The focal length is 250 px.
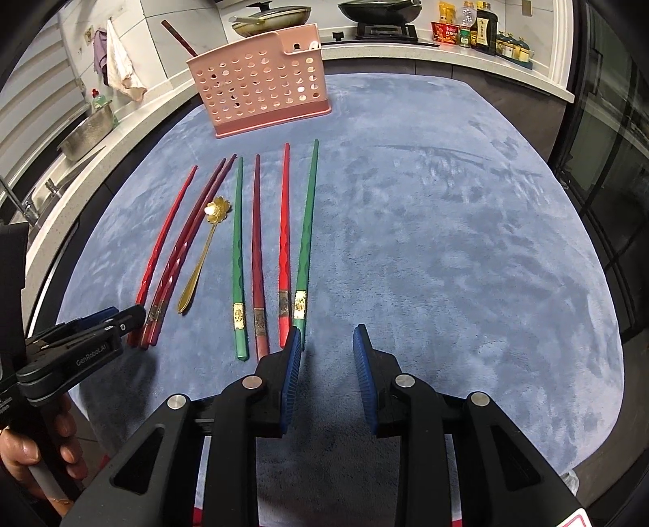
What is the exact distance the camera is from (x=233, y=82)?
25.5 centimetres

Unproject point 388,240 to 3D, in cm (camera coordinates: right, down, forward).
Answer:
(4.7, -2.4, 18.2)

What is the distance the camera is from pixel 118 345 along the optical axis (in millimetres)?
126

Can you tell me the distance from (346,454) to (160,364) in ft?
0.49

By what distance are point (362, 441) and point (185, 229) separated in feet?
0.78

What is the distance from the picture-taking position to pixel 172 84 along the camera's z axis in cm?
56.9

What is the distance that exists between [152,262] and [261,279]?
130 mm

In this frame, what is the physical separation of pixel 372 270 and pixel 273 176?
5.95 inches

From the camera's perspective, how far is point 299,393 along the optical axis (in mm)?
135

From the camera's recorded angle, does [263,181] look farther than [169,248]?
Yes

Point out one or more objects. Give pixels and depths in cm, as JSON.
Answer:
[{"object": "green chopstick", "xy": [306, 226], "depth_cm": 19.9}]

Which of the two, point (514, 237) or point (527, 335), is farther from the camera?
point (514, 237)

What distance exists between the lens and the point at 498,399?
0.362 feet

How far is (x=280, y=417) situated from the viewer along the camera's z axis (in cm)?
6.6

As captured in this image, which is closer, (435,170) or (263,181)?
(435,170)

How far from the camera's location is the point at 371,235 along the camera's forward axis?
0.615 feet

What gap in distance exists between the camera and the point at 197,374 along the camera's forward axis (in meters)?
0.15

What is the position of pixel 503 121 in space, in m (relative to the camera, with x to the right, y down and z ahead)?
(0.292, -0.248, 0.279)
